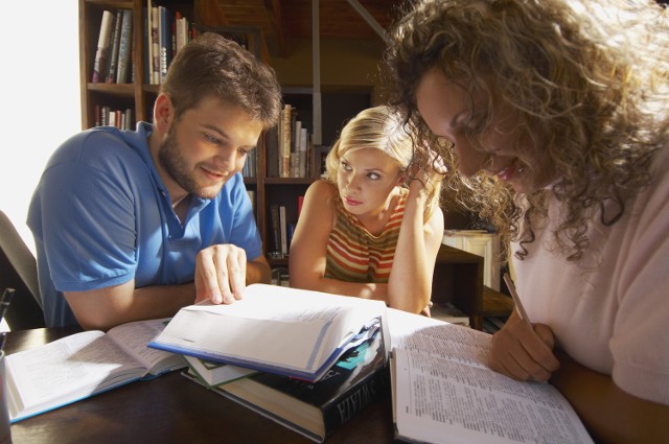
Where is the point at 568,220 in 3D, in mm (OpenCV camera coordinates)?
(353, -2, 595)

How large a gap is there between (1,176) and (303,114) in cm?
148

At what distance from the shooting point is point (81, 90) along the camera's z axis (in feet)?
5.84

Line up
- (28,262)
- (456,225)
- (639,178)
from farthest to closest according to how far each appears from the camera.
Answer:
(456,225), (28,262), (639,178)

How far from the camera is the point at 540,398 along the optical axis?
0.53m

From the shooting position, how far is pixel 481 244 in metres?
3.33

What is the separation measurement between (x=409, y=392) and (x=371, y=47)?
412 centimetres

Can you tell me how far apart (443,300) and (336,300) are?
4.18ft

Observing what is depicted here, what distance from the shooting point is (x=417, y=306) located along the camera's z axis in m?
1.22

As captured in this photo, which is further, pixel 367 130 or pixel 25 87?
pixel 25 87

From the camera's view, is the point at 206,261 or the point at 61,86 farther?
the point at 61,86

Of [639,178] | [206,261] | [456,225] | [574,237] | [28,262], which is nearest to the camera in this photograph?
[639,178]

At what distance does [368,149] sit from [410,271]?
0.39 meters

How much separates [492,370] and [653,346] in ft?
0.72

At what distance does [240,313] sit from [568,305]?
52 centimetres

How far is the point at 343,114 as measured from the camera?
384 centimetres

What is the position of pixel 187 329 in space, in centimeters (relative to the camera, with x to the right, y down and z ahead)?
(-22, 16, 60)

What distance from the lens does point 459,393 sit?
50 cm

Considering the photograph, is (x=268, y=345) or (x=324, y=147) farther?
(x=324, y=147)

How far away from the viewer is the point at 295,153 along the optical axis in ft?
6.77

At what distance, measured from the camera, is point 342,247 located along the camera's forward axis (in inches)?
52.4

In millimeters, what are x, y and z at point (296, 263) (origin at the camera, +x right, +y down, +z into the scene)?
(-122, 133, 1256)

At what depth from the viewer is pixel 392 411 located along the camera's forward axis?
0.49 metres
